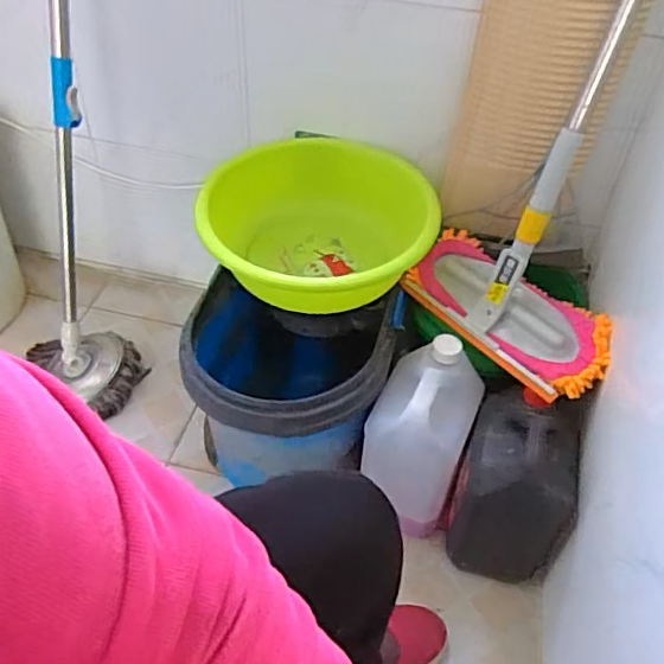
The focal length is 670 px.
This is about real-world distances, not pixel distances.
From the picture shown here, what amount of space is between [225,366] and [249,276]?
0.309 m

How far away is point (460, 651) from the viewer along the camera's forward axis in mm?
895

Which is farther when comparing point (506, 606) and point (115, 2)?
point (115, 2)

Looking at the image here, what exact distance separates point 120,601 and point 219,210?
88.3 centimetres

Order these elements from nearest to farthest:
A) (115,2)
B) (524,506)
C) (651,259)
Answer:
(524,506) → (651,259) → (115,2)

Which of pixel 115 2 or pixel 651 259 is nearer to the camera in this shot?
pixel 651 259

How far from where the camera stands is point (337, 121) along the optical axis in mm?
1111

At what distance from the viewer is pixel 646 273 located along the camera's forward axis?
0.941m

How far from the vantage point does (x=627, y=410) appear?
84.1cm

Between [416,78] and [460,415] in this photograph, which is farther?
[416,78]

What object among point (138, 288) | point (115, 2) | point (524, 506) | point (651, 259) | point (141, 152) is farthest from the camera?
point (138, 288)

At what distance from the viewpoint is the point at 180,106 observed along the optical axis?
116.4 centimetres

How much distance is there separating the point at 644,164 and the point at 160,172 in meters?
0.809

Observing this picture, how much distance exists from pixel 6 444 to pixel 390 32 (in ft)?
2.899

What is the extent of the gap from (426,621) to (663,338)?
0.505m

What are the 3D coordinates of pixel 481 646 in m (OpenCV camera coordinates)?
(0.200, 0.420, 0.895)

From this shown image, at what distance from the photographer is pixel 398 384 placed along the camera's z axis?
0.901 meters

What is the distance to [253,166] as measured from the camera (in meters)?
1.070

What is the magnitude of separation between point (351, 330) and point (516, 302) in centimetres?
25.6

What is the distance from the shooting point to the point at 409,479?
2.984 ft

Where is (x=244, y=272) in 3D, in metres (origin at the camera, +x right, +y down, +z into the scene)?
(-0.115, -0.079, 0.884)

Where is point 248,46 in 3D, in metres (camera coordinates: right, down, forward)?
(-0.132, -0.452, 1.061)

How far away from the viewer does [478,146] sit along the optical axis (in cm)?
103.5
